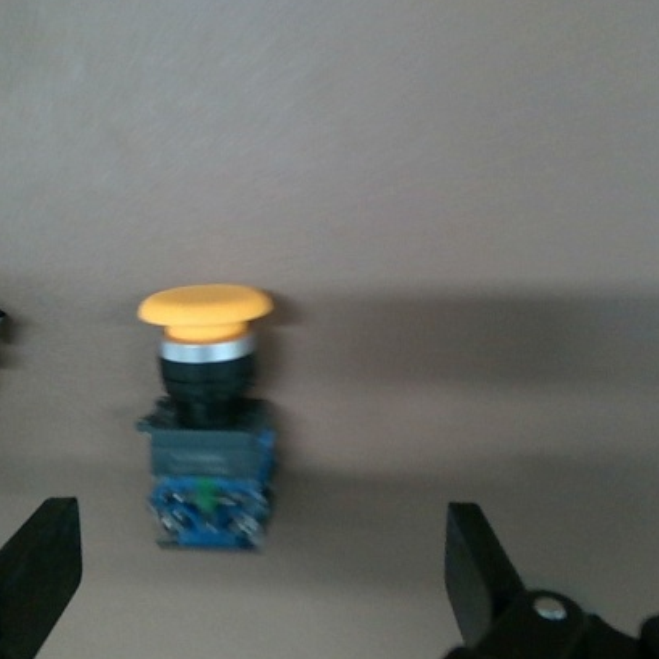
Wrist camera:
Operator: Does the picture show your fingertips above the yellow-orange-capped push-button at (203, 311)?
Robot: no
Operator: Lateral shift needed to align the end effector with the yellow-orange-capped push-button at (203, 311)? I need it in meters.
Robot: left by 0.020 meters
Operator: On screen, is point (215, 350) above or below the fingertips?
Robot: above
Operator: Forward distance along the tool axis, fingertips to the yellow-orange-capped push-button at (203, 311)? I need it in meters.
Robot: 0.026 meters
